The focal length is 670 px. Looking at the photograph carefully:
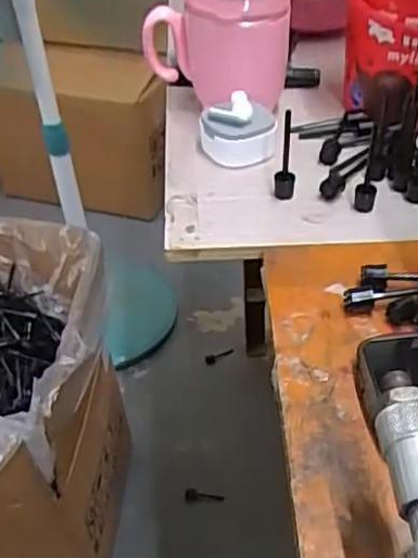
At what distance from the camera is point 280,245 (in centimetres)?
44.9

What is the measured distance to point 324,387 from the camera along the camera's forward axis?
35.1cm

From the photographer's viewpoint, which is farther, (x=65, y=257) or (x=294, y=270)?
(x=65, y=257)

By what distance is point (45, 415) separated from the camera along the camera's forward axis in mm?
678

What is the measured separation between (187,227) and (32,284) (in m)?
0.553

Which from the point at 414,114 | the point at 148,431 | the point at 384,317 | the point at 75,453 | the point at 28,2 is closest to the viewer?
the point at 384,317

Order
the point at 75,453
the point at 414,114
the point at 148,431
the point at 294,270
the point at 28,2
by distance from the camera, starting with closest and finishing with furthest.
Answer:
the point at 294,270, the point at 414,114, the point at 75,453, the point at 28,2, the point at 148,431

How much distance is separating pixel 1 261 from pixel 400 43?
25.27 inches

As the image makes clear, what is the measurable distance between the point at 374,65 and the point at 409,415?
0.355 meters

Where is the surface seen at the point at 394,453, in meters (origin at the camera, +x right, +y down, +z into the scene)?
(0.069, 0.065, 0.237)

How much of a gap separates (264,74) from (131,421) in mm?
780

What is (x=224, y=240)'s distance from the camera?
1.481 ft

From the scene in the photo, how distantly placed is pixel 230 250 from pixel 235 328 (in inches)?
36.46

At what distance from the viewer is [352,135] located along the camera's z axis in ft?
1.755

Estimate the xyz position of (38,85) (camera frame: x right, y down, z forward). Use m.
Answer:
(-0.253, -0.287, 1.082)

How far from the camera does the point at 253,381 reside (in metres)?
1.280

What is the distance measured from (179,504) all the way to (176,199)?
0.717 metres

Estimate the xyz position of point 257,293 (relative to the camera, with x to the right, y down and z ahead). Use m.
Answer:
(0.091, 0.029, 1.226)

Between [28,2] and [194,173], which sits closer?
[194,173]

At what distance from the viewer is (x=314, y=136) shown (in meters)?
0.544

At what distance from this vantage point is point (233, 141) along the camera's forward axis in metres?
0.515

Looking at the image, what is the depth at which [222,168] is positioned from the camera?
516 mm
